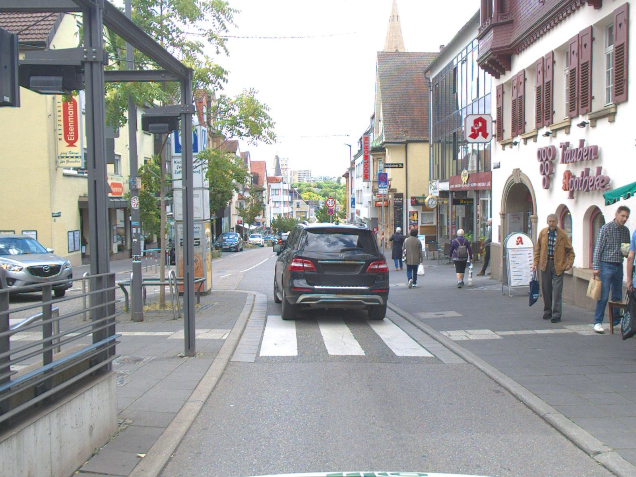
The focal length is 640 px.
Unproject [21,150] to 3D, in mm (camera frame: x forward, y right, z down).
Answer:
(26444, -11972, -3404)

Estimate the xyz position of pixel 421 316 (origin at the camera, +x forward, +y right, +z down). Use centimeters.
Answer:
(1228, 200, 143)

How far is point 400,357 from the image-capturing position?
8.29 meters

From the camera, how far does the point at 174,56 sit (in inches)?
280

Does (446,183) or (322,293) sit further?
(446,183)

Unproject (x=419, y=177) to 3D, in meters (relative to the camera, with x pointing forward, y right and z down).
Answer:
(45.47, 7.27, -4.15)

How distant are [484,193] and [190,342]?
22316 mm

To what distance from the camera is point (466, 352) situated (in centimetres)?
845

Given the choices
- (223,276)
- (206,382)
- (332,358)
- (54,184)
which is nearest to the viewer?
(206,382)

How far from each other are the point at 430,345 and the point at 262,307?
17.2ft

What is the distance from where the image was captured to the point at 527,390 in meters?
6.45

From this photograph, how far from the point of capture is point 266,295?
16528 mm

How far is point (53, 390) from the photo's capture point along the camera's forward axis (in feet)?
12.9

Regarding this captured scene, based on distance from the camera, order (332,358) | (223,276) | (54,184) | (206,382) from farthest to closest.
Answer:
(54,184), (223,276), (332,358), (206,382)

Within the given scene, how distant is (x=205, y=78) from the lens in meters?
10.5

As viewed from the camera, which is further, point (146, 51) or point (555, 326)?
point (555, 326)

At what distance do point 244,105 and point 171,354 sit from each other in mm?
5872

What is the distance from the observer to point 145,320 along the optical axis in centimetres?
1152

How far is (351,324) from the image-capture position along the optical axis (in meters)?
11.2

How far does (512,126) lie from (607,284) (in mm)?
9232

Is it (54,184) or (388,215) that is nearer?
(54,184)

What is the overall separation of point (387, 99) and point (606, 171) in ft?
121

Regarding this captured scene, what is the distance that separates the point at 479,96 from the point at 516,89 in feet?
47.7
